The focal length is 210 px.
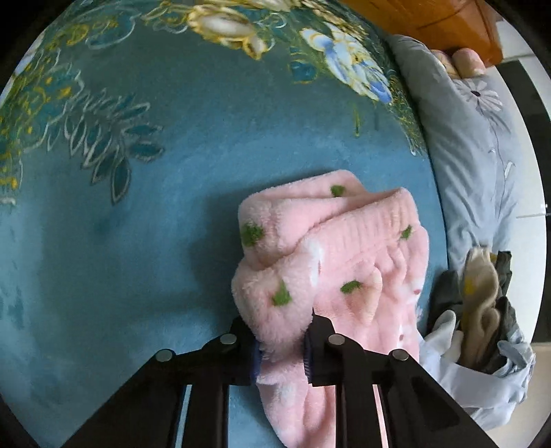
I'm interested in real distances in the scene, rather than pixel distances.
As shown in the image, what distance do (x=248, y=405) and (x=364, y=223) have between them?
0.157 meters

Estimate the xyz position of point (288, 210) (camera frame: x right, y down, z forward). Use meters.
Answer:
(0.005, -0.015, 0.111)

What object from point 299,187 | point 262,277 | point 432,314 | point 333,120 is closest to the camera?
point 262,277

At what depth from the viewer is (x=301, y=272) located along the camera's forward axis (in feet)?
0.316

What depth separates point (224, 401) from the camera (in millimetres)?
49

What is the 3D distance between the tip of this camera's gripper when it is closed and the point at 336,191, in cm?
8.3

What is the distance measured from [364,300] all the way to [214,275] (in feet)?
0.331

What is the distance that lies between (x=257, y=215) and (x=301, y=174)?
0.227 ft

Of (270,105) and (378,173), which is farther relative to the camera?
(378,173)

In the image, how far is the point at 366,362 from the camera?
0.061 meters

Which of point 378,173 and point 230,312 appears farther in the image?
point 378,173

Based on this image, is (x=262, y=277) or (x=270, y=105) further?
(x=270, y=105)

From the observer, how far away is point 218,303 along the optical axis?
0.122 metres

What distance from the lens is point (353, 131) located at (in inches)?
7.59

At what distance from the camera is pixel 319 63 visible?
18.5 cm

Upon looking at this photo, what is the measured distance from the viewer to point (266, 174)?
146 millimetres

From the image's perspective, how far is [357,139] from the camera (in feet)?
0.638

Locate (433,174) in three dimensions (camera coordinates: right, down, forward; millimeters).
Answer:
(277, -114, 288)

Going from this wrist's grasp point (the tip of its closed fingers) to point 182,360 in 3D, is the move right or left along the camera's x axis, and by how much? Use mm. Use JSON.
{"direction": "left", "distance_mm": 36}

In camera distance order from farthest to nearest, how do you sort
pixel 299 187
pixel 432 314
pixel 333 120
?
pixel 432 314 > pixel 333 120 > pixel 299 187

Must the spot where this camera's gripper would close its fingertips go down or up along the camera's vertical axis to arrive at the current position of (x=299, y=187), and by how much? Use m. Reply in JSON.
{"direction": "up", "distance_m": 0.068}

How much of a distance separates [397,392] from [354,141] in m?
0.213

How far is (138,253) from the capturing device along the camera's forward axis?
0.341 ft

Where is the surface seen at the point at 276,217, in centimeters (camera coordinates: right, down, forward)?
(-0.1, -1.1, 10.8)

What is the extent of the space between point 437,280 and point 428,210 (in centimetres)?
11.8

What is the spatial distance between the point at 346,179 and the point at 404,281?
0.309 ft

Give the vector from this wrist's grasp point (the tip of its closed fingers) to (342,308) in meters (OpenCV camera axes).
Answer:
(0.044, 0.012, 0.002)
